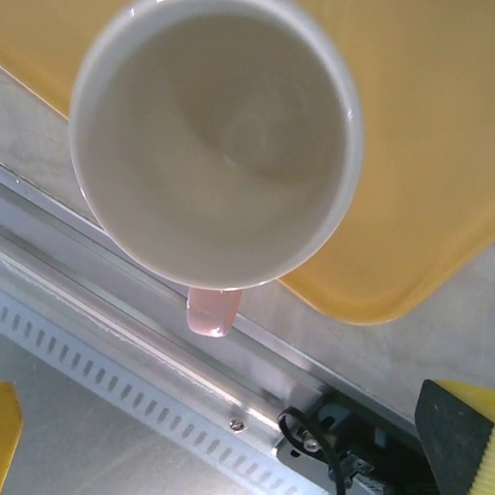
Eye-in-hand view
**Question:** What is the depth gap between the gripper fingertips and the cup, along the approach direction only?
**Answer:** 14.2 cm

